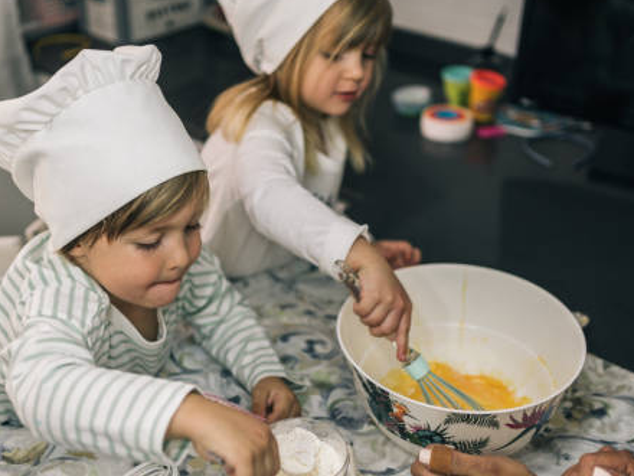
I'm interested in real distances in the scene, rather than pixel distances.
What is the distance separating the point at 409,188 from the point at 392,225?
0.14 m

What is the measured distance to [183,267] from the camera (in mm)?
797

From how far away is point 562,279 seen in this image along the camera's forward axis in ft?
3.88

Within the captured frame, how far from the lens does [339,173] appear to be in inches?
46.4

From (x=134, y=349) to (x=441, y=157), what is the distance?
2.78 feet

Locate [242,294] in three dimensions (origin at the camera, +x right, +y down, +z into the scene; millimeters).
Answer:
(-100, 77, 1039)

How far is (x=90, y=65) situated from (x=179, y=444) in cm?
36

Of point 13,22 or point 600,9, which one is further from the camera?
point 13,22

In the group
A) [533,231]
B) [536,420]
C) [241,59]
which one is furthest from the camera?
[241,59]

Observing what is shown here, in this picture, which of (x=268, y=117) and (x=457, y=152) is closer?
(x=268, y=117)

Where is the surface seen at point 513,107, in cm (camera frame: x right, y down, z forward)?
(42, -28, 166)

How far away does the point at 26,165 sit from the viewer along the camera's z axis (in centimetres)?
74

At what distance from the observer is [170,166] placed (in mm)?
740

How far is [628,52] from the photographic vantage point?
1.37 m

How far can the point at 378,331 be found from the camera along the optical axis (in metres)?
0.83

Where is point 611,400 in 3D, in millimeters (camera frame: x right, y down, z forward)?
(329, 181, 853)

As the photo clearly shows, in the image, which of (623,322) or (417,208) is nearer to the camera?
(623,322)

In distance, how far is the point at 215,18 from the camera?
199cm

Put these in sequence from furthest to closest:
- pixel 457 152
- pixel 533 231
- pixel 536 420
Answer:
pixel 457 152, pixel 533 231, pixel 536 420

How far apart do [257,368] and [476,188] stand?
28.0 inches

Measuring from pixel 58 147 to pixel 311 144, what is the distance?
19.0 inches

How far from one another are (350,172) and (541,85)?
41 centimetres

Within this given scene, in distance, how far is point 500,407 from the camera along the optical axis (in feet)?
2.89
